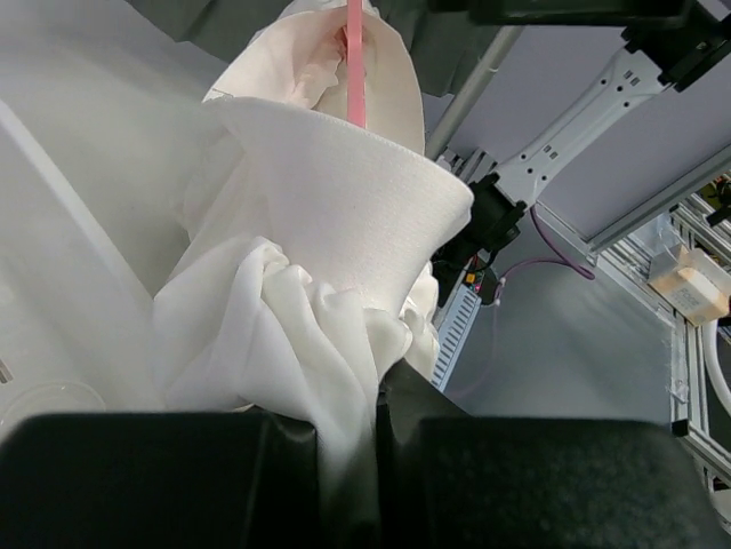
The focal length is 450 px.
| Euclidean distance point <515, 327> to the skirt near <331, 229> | 61 cm |
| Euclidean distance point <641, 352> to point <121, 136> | 86 cm |
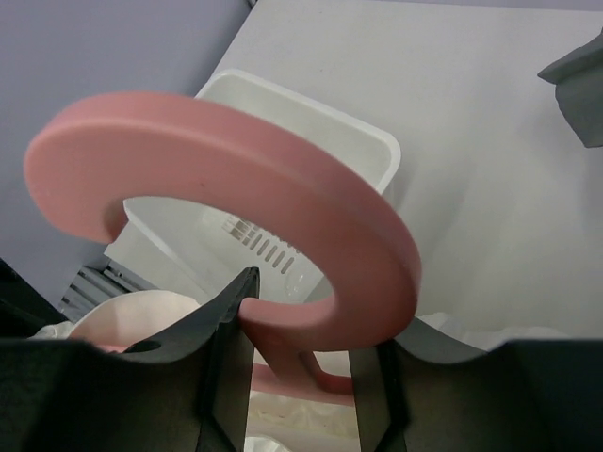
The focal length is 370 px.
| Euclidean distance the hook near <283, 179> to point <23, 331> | 22 cm |
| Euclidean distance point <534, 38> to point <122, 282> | 86 cm |
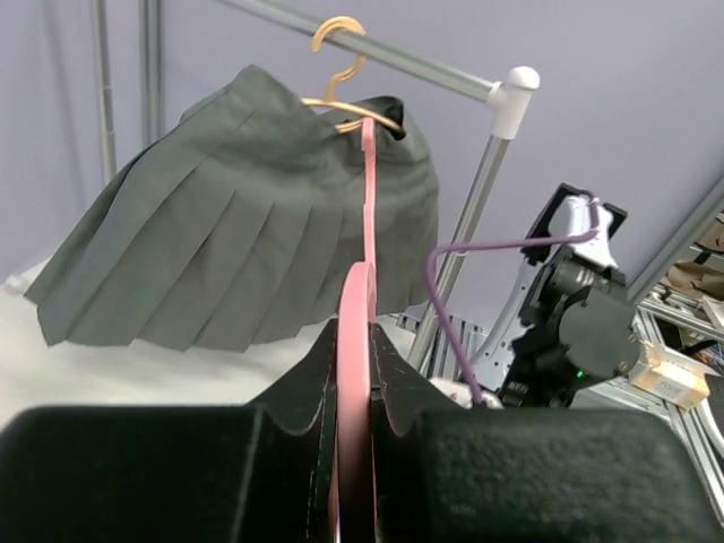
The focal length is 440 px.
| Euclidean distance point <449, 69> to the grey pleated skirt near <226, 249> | 32 cm |
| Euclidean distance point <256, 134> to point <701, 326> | 137 cm |
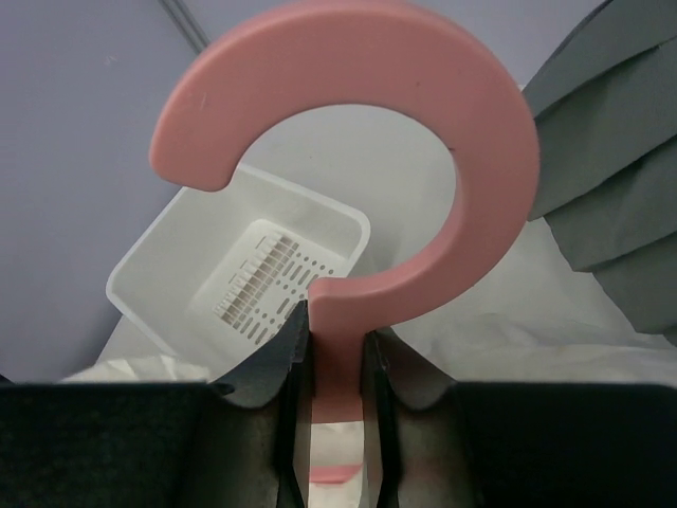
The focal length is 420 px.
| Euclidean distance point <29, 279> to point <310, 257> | 47 cm |
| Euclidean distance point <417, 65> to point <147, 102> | 89 cm |
